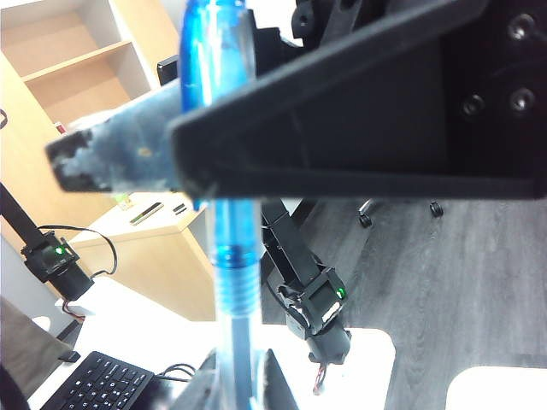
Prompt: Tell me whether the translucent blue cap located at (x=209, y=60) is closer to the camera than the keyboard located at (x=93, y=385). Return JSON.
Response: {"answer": true}

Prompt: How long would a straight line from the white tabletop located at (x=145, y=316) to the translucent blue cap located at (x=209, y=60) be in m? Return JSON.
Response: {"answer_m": 0.75}

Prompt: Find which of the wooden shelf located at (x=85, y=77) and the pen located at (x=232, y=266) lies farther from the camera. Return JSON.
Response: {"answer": "wooden shelf"}

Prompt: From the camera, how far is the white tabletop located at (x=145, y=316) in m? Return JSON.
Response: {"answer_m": 0.74}

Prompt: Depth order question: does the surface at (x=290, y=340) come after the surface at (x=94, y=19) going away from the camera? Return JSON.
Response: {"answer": false}

